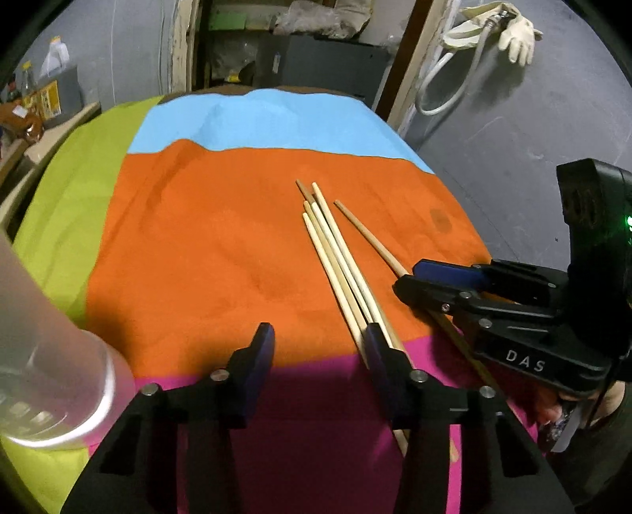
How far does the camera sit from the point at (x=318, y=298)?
14.1 cm.

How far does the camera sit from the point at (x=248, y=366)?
8.4 cm.

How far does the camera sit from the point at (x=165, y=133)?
18.4 cm.

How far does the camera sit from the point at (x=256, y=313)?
12.7 cm.

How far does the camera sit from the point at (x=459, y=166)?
65.5 cm.

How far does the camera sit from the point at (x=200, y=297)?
12.3 cm.

